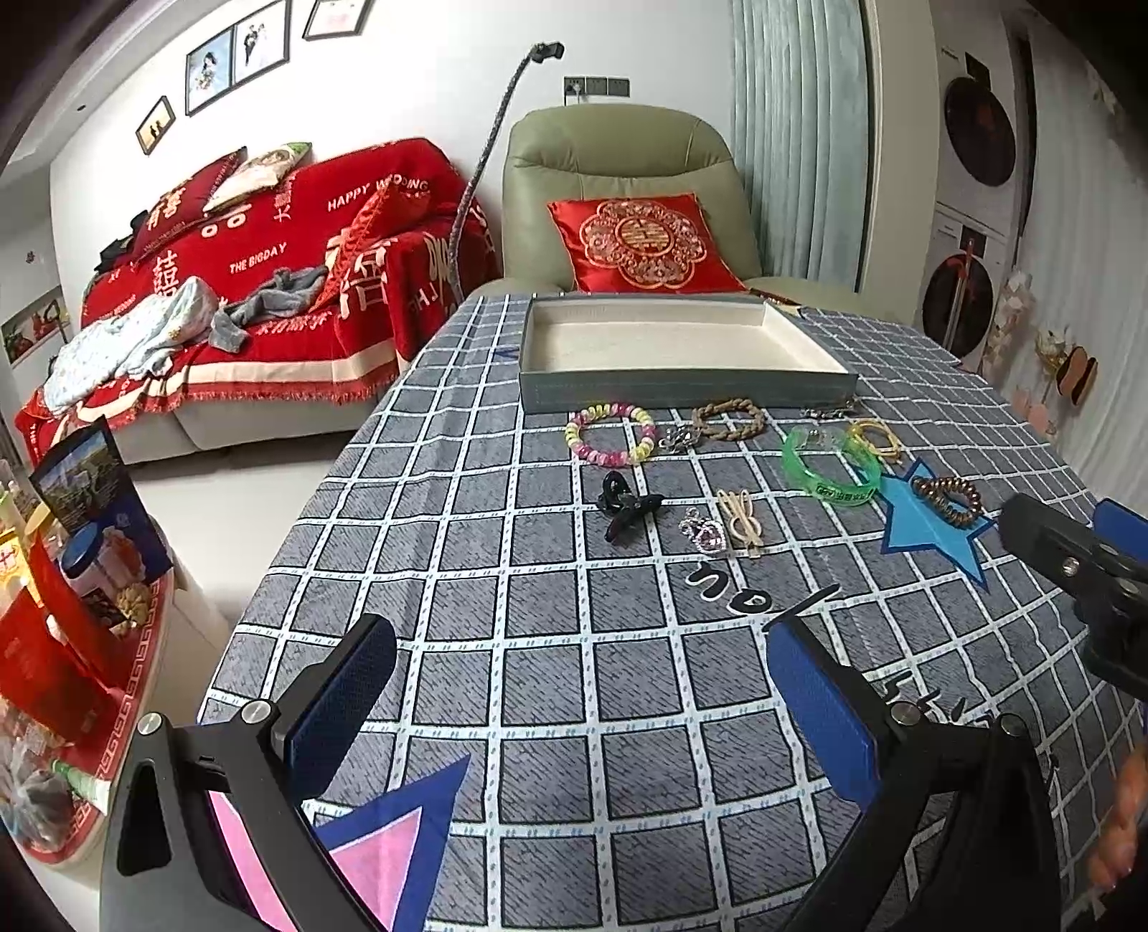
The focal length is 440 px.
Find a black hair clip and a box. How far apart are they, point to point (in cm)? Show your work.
Black hair clip: pixel (615, 500), depth ≈ 23.8 cm
Box: pixel (647, 350), depth ≈ 41.9 cm
Difference in the image plane ≈ 15.1 cm
Depth difference = 41.9 − 23.8 = 18.1 cm
Straight-line distance = √(difference in the image plane² + depth difference²) = √(15.1² + 18.1²) = 23.6 cm
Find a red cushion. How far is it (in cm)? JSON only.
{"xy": [623, 244], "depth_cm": 93.6}
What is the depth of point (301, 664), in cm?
17.1
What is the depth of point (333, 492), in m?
0.270
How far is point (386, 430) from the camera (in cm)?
33.2
